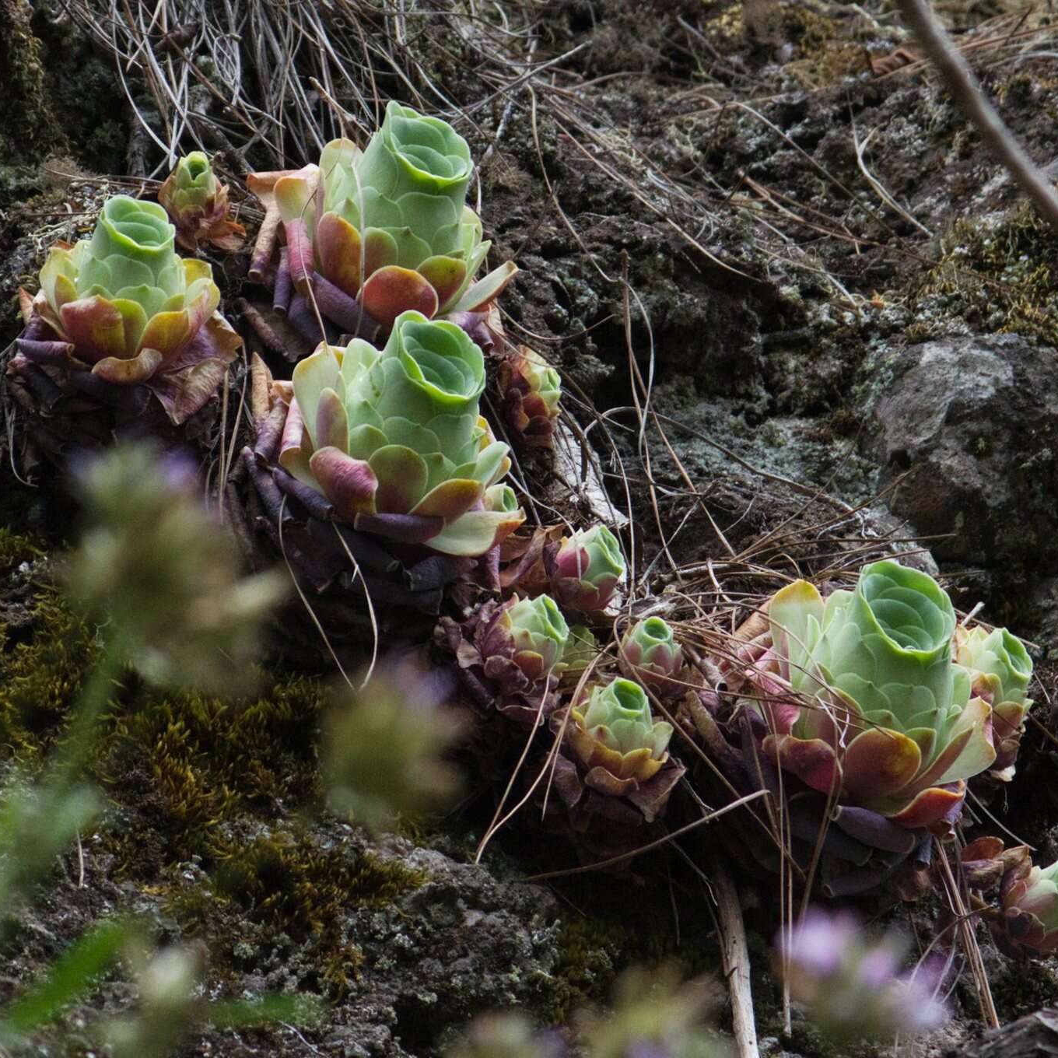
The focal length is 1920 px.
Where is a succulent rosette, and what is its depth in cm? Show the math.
Location: (873, 695)
Opposite edges: (803, 580), (949, 819)
Size in the image = √((949 - 803)² + (819 - 580)²) = 280 px
True size ≈ 11.0 cm
Depth = focal length · true size / size in the image = 1920 · 11.0 / 280 = 75.4 cm
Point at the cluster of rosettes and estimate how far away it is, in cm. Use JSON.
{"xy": [557, 598], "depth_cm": 81.2}
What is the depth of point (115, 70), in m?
0.998
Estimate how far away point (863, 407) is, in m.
1.039
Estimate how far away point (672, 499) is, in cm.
98.5
